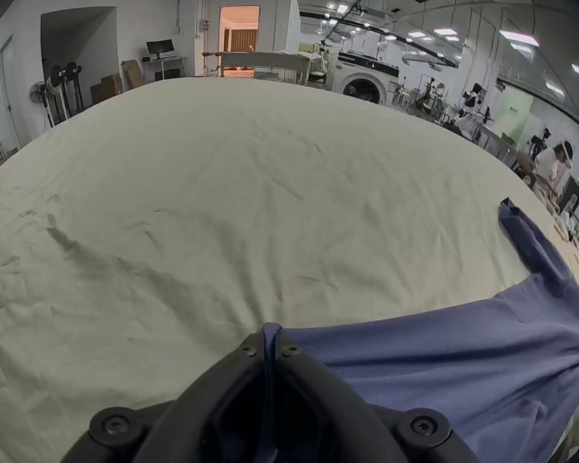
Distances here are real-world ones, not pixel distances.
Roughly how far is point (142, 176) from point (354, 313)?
22.2 centimetres

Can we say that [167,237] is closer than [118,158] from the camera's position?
Yes

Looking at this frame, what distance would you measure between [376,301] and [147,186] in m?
0.213

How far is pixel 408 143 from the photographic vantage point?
40.0 cm

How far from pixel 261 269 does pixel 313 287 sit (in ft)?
0.113

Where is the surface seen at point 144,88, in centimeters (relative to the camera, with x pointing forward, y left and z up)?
(59.8, 54.3, 56.8)

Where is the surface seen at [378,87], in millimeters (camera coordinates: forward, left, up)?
(1611, -833, 1309)

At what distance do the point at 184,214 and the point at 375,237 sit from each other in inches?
5.98

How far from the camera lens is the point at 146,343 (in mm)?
88

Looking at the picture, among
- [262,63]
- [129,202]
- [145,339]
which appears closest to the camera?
[145,339]

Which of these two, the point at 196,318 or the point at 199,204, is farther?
the point at 199,204

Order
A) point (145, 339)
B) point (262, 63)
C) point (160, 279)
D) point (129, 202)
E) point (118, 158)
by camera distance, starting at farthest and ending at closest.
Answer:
point (262, 63) → point (118, 158) → point (129, 202) → point (160, 279) → point (145, 339)

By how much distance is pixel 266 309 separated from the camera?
0.116m

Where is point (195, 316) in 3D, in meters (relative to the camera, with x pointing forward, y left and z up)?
(0.105, 0.051, -0.046)

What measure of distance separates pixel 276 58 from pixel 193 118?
166.5cm

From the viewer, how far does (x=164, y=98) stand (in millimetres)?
442

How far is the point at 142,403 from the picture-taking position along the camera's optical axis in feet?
0.215

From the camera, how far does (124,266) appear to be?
0.114 metres

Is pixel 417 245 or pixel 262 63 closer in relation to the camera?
pixel 417 245

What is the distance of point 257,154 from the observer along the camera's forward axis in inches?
9.31

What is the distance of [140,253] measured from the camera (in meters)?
0.123

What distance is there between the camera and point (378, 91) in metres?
1.650

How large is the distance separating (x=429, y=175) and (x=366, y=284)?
26.1 centimetres
